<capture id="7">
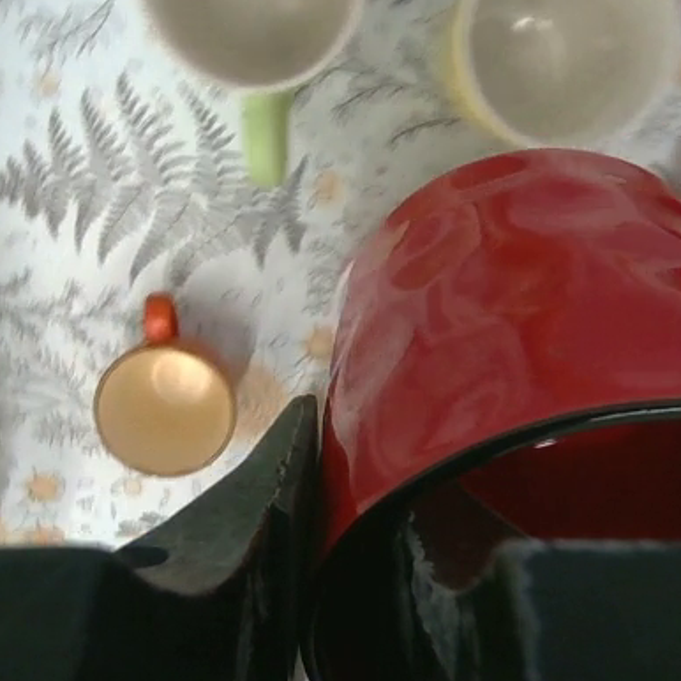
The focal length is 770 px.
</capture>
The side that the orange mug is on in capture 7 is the left.
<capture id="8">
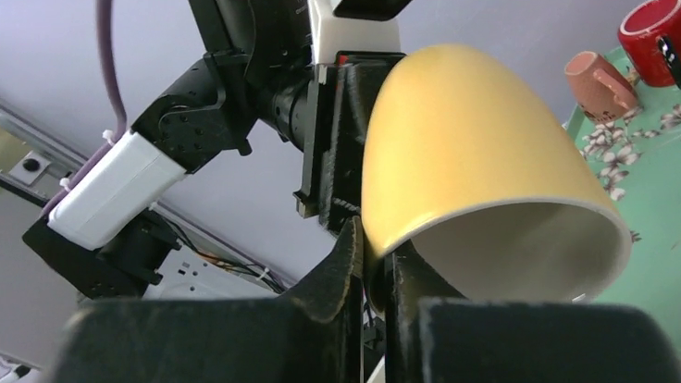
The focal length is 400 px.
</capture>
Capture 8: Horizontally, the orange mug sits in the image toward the right.
